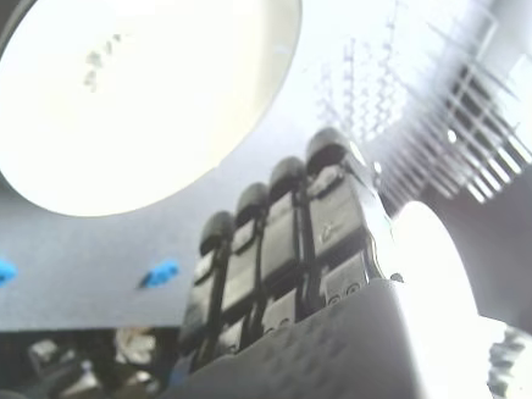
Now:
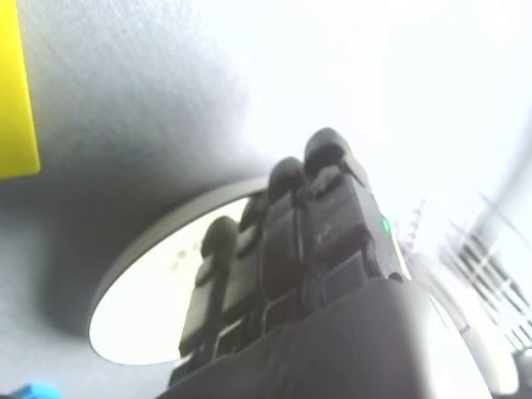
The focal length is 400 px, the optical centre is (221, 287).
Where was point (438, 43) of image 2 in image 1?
out of view
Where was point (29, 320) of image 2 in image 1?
out of view
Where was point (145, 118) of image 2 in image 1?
out of view
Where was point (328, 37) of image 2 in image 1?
out of view
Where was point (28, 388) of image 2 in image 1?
out of view
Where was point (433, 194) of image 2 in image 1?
out of view
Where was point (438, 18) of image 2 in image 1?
out of view
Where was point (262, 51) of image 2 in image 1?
out of view
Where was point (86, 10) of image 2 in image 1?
out of view
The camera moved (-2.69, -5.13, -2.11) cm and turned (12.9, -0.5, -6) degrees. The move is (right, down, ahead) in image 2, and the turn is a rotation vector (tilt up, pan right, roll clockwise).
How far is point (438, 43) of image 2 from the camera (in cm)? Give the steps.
Match in image 1: out of view, so can't triangulate
Estimated depth ~ 21.2 cm
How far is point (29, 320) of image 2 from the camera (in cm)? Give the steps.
Match in image 1: out of view, so can't triangulate
Estimated depth ~ 23.8 cm
